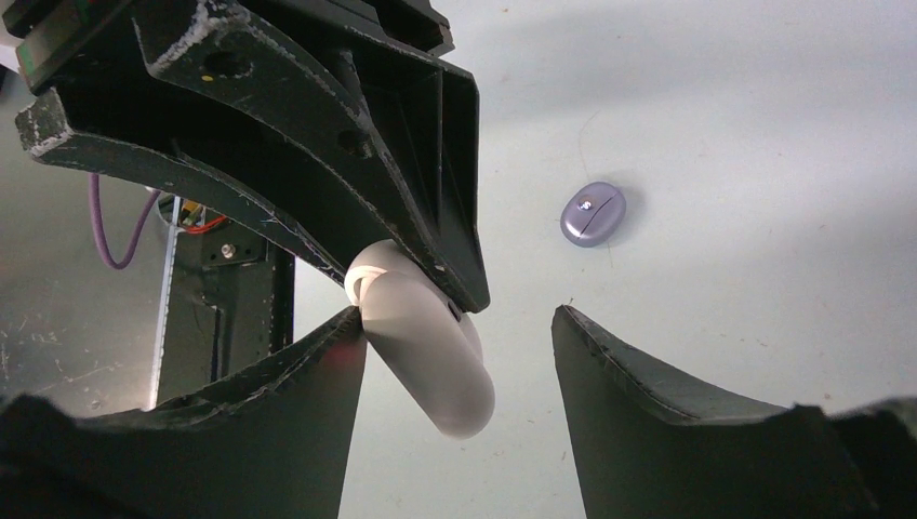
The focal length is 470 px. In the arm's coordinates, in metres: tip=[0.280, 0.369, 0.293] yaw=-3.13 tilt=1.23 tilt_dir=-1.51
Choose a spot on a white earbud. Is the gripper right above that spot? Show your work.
White earbud: at (422, 334)
Where the gripper would land: (460, 314)
Gap right in the picture: about -0.008 m
Gap up in the picture: about -0.010 m
Picture right, in the arm's axes = (cos(yaw), sin(yaw)) = (cos(-3.13), sin(-3.13)) = (-1.000, -0.012)
Picture up, in the arm's axes = (-sin(yaw), cos(yaw)) = (0.012, -1.000)
Move = gap right * picture right + gap up * picture up = -0.008 * (-1.000, -0.012) + (-0.010) * (0.012, -1.000) = (0.008, 0.010) m
Target = tip + move = (0.280, 0.369) + (0.008, 0.010) = (0.288, 0.379) m
Length of the move = sqrt(0.008^2 + 0.010^2) = 0.013 m
Lined up (within 0.02 m)? 0.013 < 0.02, so yes
